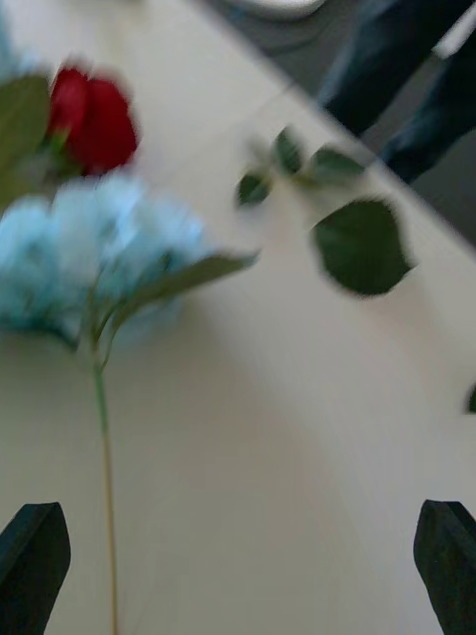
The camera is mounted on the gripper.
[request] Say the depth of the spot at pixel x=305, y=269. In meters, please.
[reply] about 0.357 metres
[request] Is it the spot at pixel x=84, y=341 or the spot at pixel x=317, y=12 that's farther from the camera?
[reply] the spot at pixel x=317, y=12
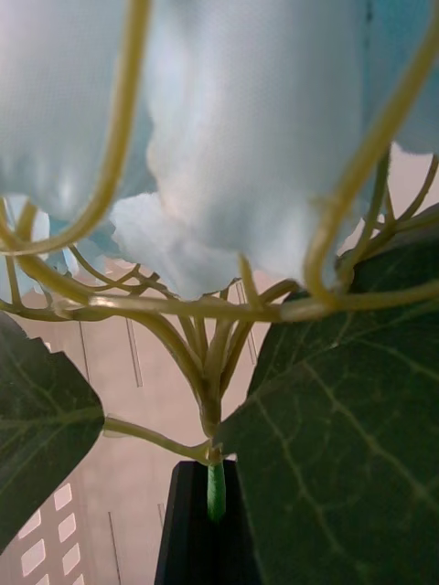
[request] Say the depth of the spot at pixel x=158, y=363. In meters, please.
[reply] about 0.333 metres
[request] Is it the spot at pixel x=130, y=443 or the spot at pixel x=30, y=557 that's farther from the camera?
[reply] the spot at pixel x=130, y=443
